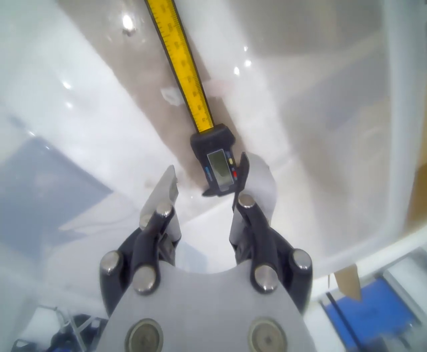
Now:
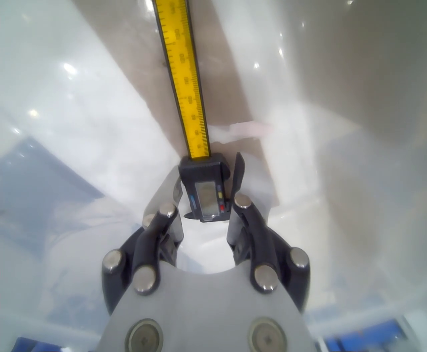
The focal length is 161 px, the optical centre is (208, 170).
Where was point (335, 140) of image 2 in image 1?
[292, 94]
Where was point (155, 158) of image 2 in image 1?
[129, 125]
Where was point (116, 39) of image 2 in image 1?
[84, 15]
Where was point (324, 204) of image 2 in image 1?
[298, 164]
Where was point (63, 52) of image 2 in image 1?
[42, 32]
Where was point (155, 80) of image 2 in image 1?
[119, 47]
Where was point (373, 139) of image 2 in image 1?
[329, 91]
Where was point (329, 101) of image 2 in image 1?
[277, 55]
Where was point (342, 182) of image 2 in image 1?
[310, 139]
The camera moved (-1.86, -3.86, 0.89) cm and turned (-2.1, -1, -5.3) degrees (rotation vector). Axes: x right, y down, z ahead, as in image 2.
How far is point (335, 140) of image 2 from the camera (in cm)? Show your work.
Same point in image 1: (292, 94)
Lens distortion: too large to triangulate
Estimated depth ≈ 11.7 cm
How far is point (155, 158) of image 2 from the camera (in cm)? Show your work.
Same point in image 1: (129, 125)
Lens distortion: small
Without the rotation = (129, 125) rotated by (2.1, 1, 5.3) degrees = (136, 112)
Parallax in y = 112 − 158 = -46 px
Pixels from centre = 112 − 170 = -58 px
Depth = (focal length × move down − pixels from centre × move ahead) / parallax = (161 × (-3.86) − (-58) × 0.89) / (-46) = (-621.46 − (-51.62)) / (-46) = -569.84 / (-46) = 12.4 cm
